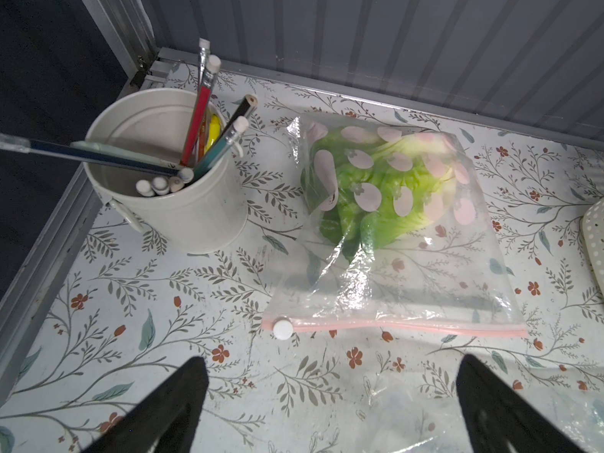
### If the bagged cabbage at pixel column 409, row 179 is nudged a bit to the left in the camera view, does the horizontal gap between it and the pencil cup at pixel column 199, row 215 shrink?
yes

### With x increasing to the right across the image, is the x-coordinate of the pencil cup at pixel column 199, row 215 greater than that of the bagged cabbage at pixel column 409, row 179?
no

